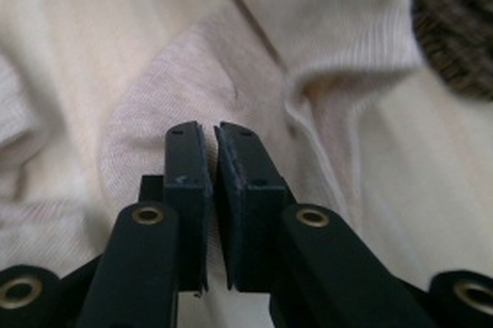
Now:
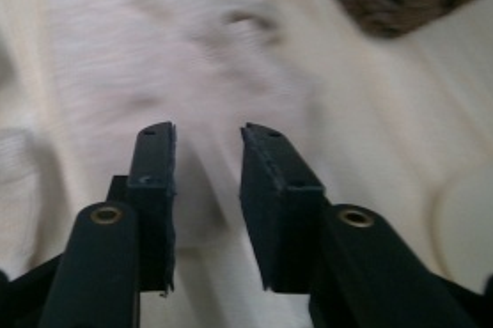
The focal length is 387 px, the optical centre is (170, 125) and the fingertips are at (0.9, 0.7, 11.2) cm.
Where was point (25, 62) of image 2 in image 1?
[77, 117]
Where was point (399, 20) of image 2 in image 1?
out of view
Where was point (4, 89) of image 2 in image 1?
[53, 148]
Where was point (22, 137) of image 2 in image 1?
[76, 214]
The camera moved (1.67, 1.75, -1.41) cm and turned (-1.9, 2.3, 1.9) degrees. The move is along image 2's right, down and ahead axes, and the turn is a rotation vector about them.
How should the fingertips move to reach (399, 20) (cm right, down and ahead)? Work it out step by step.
Match in image 1: out of view, so can't triangulate
Estimated depth ≈ 13.1 cm
Right of the camera ≈ 7.9 cm
Down from the camera ≈ -3.6 cm
Offset = (right, down, depth) − fingertips = (7.9, -3.6, 13.1) − (0.9, 0.7, 11.2) = (7.0, -4.3, 1.9) cm
Between the fingers? no
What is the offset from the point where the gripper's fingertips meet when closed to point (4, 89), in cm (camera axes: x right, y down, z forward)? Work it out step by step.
Match in image 1: (53, 148)
Lens distortion: small
Without the rotation = (53, 148) rotated by (1.9, -2.3, -1.9) degrees = (37, 140)
Parallax in y = 140 − 89 = 51 px
Pixels from centre = 140 − 125 = 15 px
Depth = (focal length × move down − pixels from centre × move ahead) / parallax = (387 × 1.75 − 15 × (-1.41)) / 51 = (677.25 − (-21.15)) / 51 = 698.4 / 51 = 13.7 cm
Right of the camera = (x − centre x) × depth / focal length = (4 − 170) × 13.7 / 387 = -5.9 cm
Down from the camera = (y − centre y) × depth / focal length = (89 − 125) × 13.7 / 387 = -1.3 cm
Offset = (right, down, depth) − fingertips = (-5.9, -1.3, 13.7) − (0.9, 0.7, 11.2) = (-6.8, -2.0, 2.5) cm
Between the fingers? no
